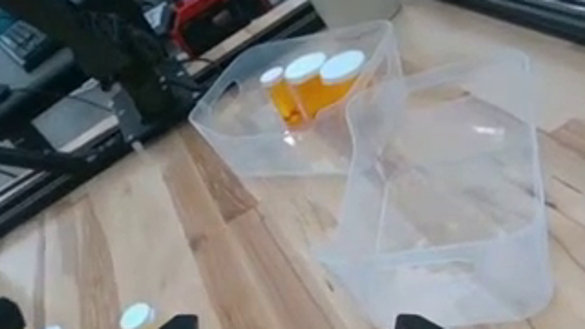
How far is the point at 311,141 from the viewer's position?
0.571 meters

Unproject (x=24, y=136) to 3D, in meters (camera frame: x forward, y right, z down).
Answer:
(1.148, -0.539, -0.058)

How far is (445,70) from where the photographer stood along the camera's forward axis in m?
0.631

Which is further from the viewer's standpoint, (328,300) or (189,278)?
(189,278)

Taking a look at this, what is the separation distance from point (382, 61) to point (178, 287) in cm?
28.7

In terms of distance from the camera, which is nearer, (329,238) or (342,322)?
(342,322)

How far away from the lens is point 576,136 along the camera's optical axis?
0.480 metres

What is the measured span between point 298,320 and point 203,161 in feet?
1.042

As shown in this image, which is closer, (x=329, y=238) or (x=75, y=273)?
(x=329, y=238)

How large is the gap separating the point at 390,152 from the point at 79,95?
0.801 metres

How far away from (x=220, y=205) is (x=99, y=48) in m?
0.264

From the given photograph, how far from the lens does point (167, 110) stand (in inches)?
32.40

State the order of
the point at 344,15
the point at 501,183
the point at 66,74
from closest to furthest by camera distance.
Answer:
1. the point at 501,183
2. the point at 344,15
3. the point at 66,74

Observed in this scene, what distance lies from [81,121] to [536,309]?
0.869m

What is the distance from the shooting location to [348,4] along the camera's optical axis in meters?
0.751

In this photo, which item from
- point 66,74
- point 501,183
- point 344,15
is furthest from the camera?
point 66,74

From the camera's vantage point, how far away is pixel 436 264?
0.348 m

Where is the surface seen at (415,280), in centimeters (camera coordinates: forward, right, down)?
(36.3, 7.5, 7.2)

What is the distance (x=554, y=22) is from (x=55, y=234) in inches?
24.34

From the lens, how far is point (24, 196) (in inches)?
33.28

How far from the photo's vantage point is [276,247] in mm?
529

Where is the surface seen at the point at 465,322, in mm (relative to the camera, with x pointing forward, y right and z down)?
(386, 112, 104)

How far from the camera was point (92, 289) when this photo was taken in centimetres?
60.5
